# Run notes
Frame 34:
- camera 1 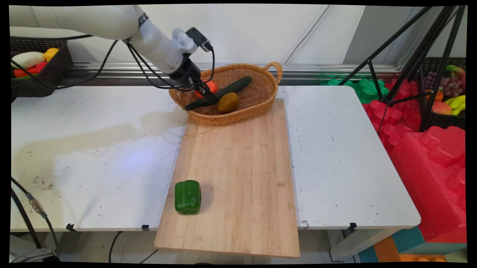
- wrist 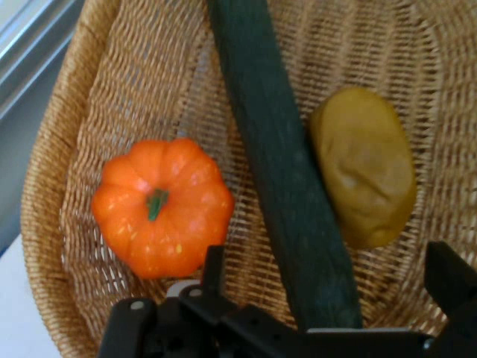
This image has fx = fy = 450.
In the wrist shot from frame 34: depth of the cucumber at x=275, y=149 approx. 240mm
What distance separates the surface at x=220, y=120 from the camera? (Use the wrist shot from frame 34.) approx. 310mm
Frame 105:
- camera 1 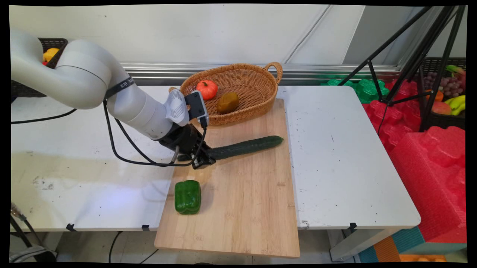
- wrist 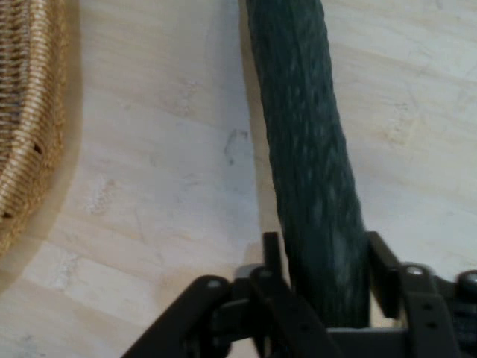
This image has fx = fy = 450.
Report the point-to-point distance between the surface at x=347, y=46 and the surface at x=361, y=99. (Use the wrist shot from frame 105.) approx. 34mm
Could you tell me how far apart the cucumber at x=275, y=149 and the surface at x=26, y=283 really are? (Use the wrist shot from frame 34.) approx. 213mm
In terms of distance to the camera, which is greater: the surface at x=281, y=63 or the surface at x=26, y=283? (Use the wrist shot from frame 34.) the surface at x=26, y=283
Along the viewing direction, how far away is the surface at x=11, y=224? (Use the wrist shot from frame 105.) approx. 226mm
